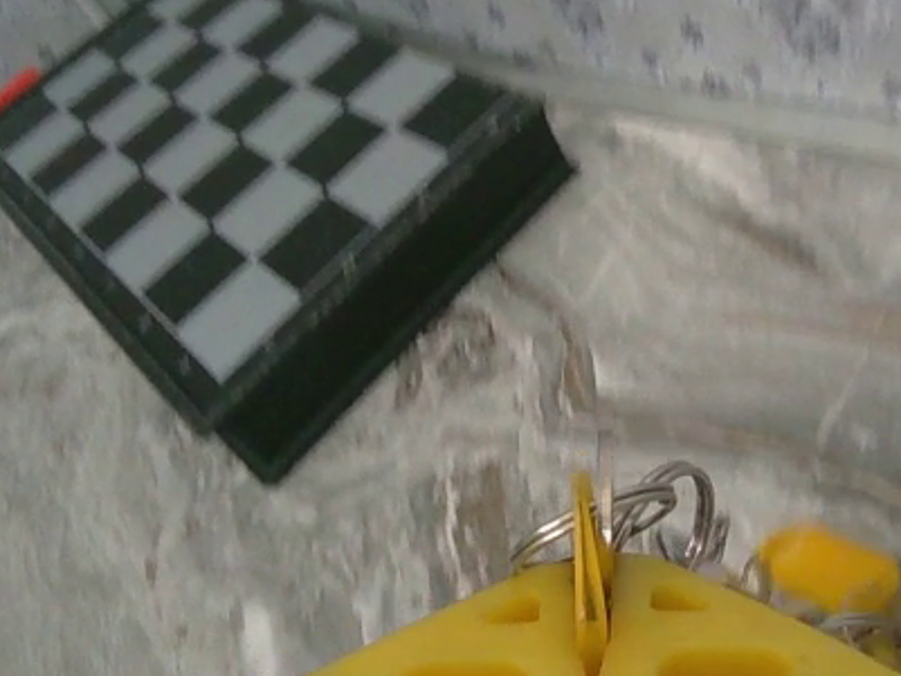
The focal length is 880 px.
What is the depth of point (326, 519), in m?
0.310
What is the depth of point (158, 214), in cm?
39.4
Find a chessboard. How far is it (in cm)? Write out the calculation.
Location: (259, 185)
Opposite edges: (102, 322), (376, 37)
Apparent size = sqrt((376 - 102)^2 + (322 - 37)^2) = 395 px
Actual size: about 17.9 cm
Distance = focal length * actual size / apparent size = 880 * 17.9 / 395 = 39.9 cm
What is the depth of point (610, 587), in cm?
8.3
